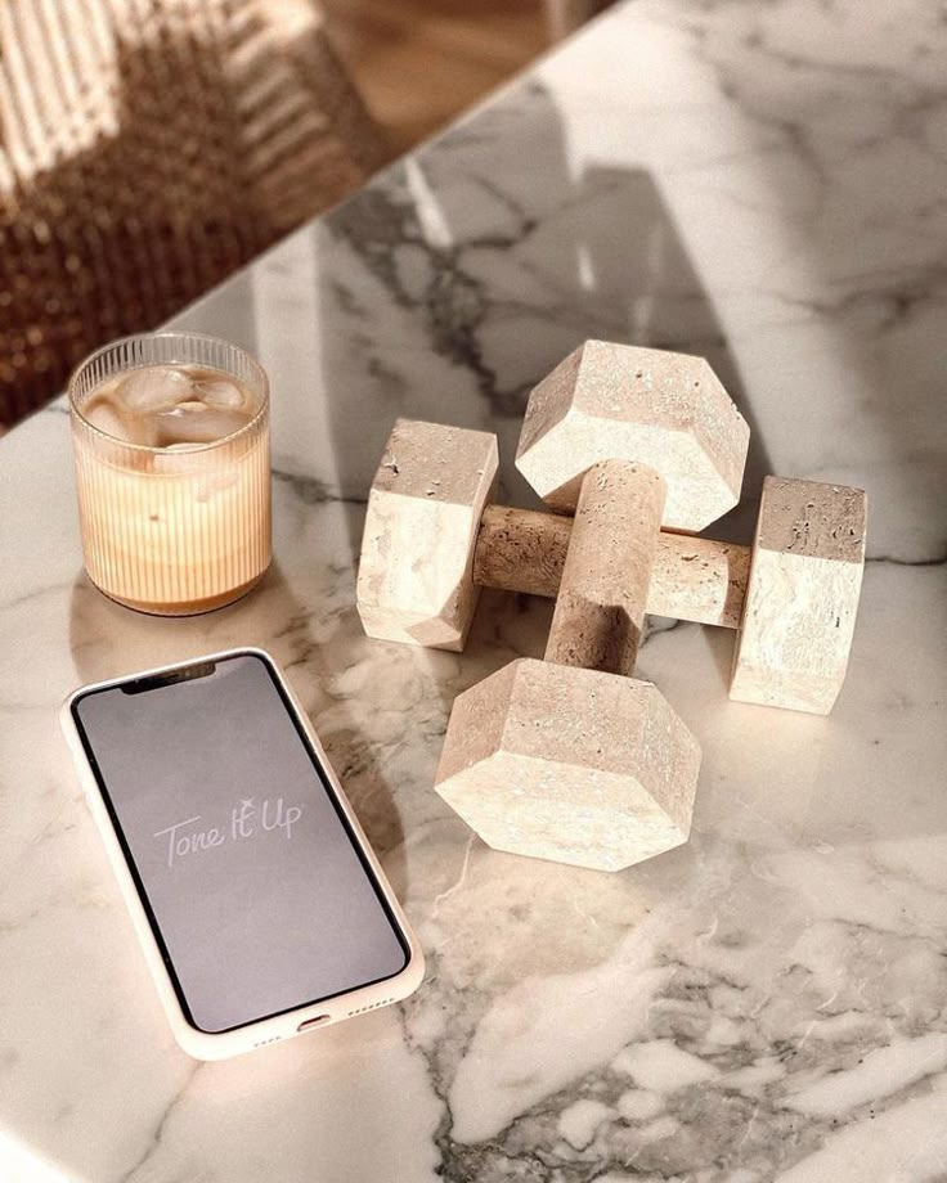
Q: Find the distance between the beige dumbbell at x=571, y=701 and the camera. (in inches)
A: 27.2 in
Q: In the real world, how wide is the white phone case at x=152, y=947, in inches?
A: 3.1 in
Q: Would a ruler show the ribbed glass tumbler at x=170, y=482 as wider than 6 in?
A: no
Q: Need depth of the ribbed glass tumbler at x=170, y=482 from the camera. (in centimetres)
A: 75.6 cm
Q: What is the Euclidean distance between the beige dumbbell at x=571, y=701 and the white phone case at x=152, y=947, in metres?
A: 0.154 m
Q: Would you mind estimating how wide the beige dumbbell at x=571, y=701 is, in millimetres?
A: 98 mm
